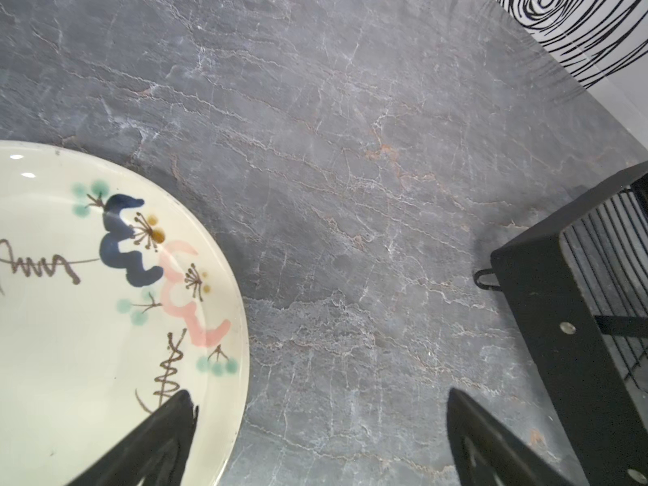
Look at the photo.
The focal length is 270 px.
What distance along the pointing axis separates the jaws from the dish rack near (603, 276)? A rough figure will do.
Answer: 19 centimeters
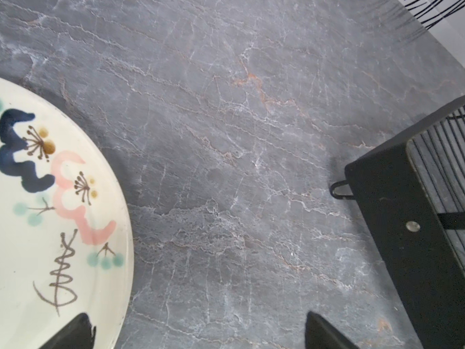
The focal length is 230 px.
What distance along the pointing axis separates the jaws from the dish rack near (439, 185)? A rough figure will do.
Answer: 19 centimeters
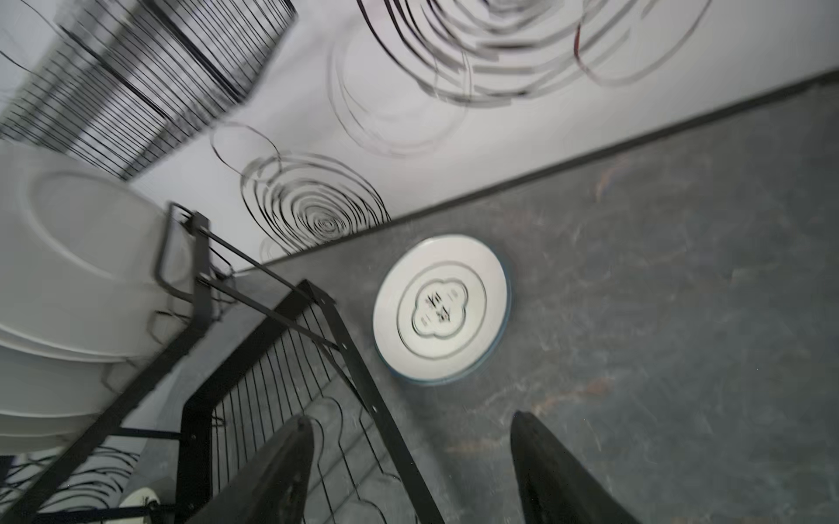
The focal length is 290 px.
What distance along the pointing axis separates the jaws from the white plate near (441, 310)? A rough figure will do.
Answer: 27 centimeters
